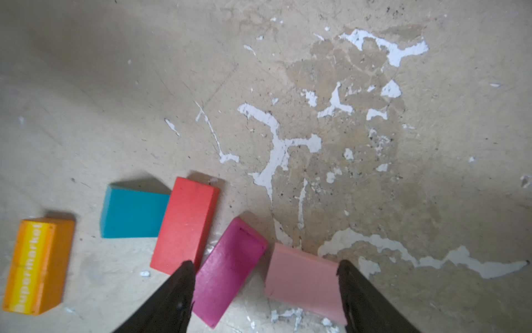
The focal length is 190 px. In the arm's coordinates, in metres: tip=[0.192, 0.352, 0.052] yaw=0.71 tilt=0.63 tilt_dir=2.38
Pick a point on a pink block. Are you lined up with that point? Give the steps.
Pink block: at (230, 264)
Where the gripper would land if lowered vertically: (266, 255)
Offset right in the picture ≈ -0.024 m
Offset up in the picture ≈ -0.006 m
Picture right, in the arm's axes = (cos(yaw), sin(yaw)) = (cos(0.71), sin(0.71)) = (0.758, 0.652)
Picture up, in the arm's axes = (-sin(yaw), cos(yaw)) = (-0.652, 0.758)
Move = offset right · picture right + offset up · picture up = -0.024 · (0.758, 0.652) + (-0.006) · (-0.652, 0.758) = (-0.014, -0.020) m
Goal = tip + move = (0.192, 0.352) + (-0.014, -0.020) = (0.178, 0.332) m
Length of the move = √((-0.014)² + (-0.020)²) = 0.024 m
Lined up (within 0.02 m)? 0.024 ≥ 0.02, so no
